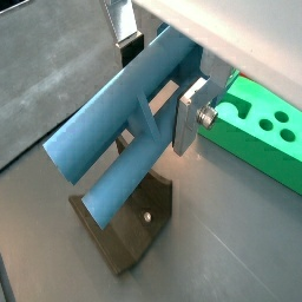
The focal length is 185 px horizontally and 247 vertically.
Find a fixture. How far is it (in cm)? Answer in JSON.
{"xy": [127, 227], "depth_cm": 28.1}
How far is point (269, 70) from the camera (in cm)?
5.9
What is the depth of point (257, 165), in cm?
31.2
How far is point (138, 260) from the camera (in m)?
0.259
